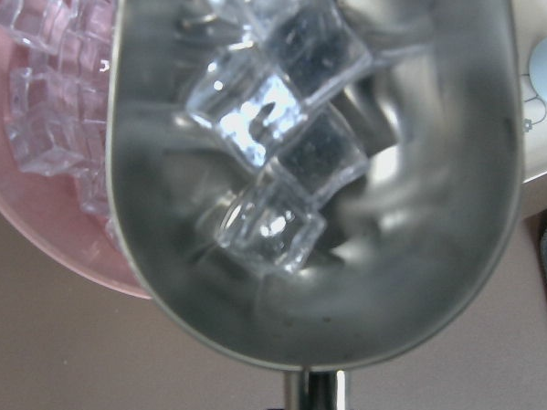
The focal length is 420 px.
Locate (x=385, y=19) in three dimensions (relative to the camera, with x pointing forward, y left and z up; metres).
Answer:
(0.132, -0.035, 0.058)

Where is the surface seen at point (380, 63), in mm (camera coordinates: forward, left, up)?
(135, -34, 45)

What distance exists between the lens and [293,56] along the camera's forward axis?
0.451 ft

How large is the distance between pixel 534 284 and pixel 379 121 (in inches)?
11.32

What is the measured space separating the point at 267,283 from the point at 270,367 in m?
0.024

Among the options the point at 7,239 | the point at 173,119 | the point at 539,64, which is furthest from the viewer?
the point at 539,64

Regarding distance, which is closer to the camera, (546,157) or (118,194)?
(118,194)

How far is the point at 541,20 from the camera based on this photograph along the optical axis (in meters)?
0.337

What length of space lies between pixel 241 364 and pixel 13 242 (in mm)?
157

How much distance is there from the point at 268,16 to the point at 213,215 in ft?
0.227

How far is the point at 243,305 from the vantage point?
0.116 m

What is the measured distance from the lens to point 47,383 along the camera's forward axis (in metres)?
0.248

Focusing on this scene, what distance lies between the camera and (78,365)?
253 millimetres

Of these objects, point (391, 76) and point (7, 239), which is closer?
point (391, 76)

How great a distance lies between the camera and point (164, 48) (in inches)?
5.21

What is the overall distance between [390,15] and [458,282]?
3.30 inches

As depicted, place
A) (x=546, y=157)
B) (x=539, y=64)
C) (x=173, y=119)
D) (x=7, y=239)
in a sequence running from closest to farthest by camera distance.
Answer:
1. (x=173, y=119)
2. (x=7, y=239)
3. (x=539, y=64)
4. (x=546, y=157)

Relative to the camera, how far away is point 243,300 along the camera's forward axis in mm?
117

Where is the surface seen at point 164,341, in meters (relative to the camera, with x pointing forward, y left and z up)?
(0.266, 0.068, -0.086)

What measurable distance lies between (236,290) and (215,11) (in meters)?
0.091

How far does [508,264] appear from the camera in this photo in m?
0.335

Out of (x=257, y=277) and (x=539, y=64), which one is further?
(x=539, y=64)

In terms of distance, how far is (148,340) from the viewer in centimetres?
26.3
